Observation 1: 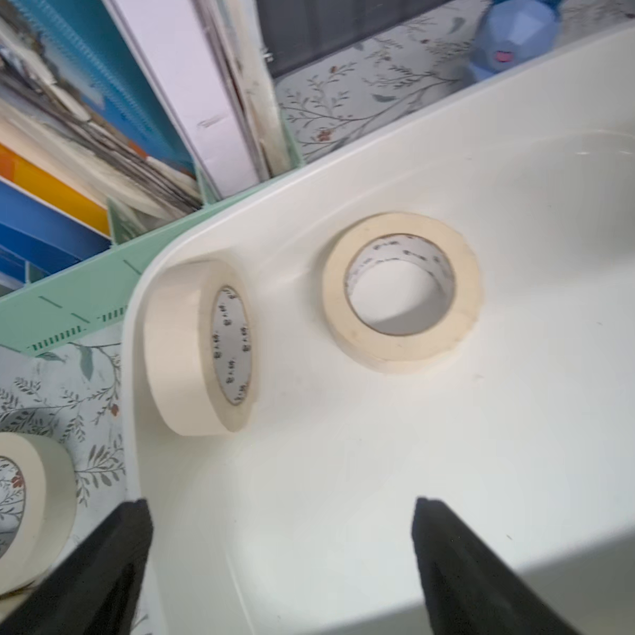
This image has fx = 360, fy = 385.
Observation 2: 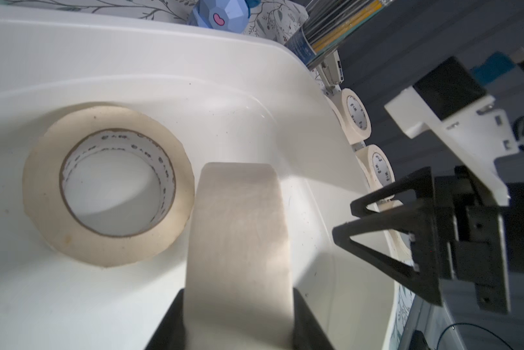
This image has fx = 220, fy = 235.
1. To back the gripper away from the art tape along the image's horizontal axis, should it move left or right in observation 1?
right
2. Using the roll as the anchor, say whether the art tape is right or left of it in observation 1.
right
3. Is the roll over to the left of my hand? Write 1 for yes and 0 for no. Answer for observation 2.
1
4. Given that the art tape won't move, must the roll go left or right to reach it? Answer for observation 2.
right
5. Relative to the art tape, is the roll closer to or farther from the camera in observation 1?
farther
